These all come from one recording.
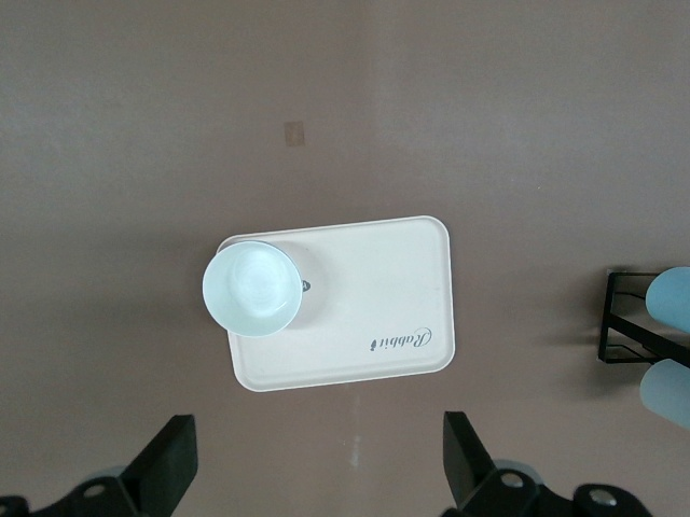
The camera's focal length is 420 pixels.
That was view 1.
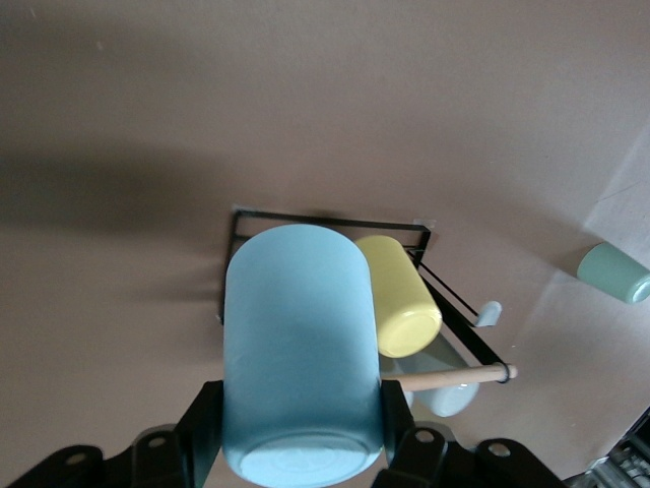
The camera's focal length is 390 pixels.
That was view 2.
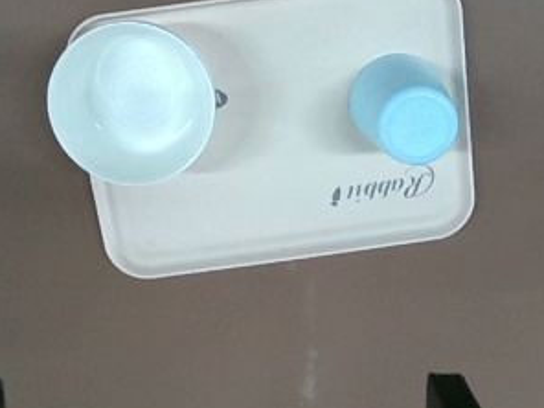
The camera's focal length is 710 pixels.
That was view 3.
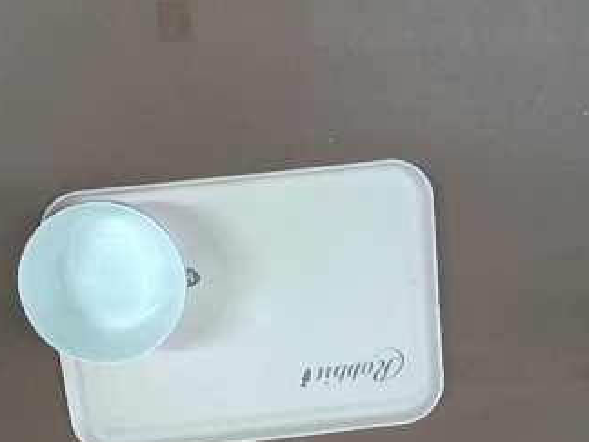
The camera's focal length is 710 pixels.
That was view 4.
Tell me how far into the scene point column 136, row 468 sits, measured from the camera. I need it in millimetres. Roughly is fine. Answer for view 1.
It's roughly 116 millimetres from the lens.
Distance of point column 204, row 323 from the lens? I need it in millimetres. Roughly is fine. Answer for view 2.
Looks like 429 millimetres.
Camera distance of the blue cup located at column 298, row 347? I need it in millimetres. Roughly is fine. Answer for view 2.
Close to 132 millimetres.
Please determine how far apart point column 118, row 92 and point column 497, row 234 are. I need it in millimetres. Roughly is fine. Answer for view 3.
I'd say 336 millimetres.
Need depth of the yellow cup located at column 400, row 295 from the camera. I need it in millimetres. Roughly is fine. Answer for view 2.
It's about 291 millimetres away.
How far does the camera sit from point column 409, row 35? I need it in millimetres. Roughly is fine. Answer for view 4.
I'd say 545 millimetres.
